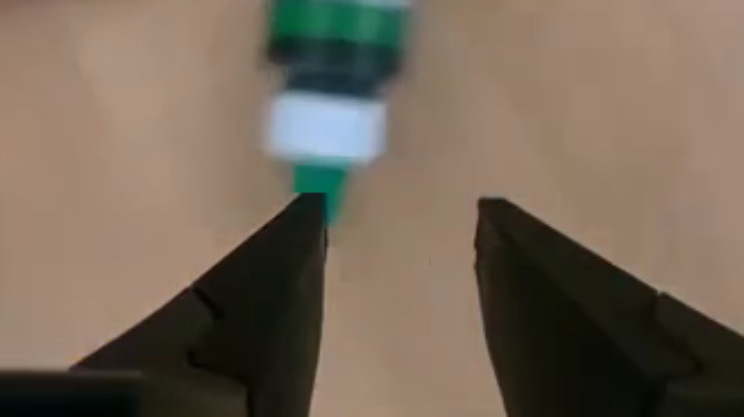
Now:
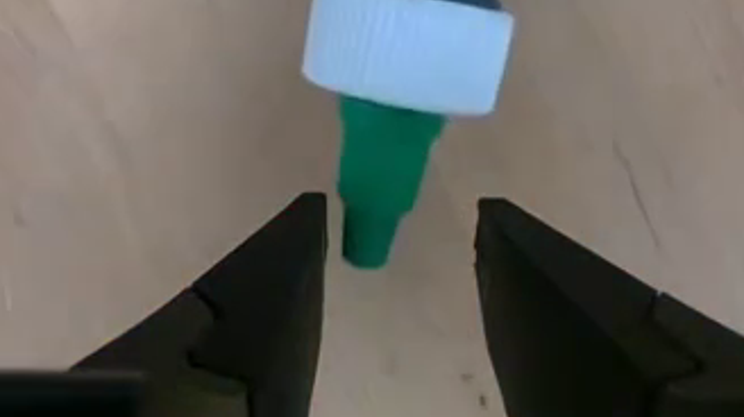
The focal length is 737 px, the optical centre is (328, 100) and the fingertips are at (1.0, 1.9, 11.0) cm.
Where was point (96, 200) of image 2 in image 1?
[147, 234]
